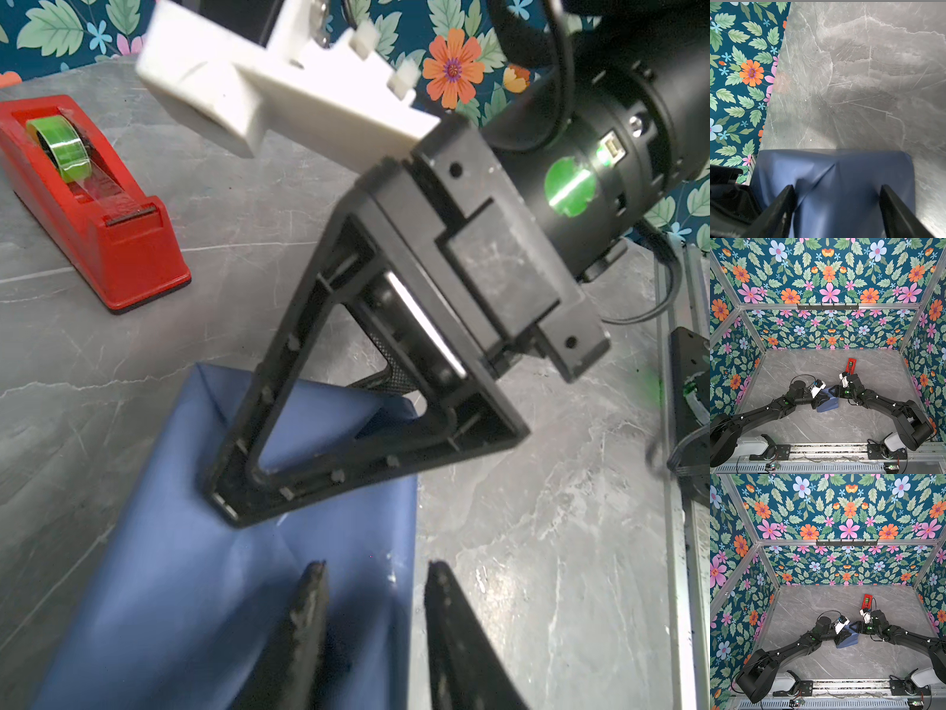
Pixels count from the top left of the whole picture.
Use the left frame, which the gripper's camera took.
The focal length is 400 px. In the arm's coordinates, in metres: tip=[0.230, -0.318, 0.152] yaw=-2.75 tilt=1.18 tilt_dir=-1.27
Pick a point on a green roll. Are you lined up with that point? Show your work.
Green roll: at (58, 143)
Going straight down, the gripper lands at: (368, 596)
Gap right in the image ≈ -0.203 m
Gap up in the image ≈ 0.253 m
Image right, in the arm's axes = (cos(yaw), sin(yaw)) = (cos(-2.75), sin(-2.75)) = (-0.924, -0.382)
Image up, in the arm's axes = (-sin(yaw), cos(yaw)) = (0.382, -0.924)
Move = gap right · image right + gap up · image up = -0.203 · (-0.924, -0.382) + 0.253 · (0.382, -0.924) = (0.284, -0.156) m
New position = tip + move = (0.230, -0.318) + (0.284, -0.156) = (0.514, -0.474) m
Length of the move = √(0.284² + (-0.156)²) = 0.324 m
Lined up (within 0.02 m)? 0.324 ≥ 0.02, so no
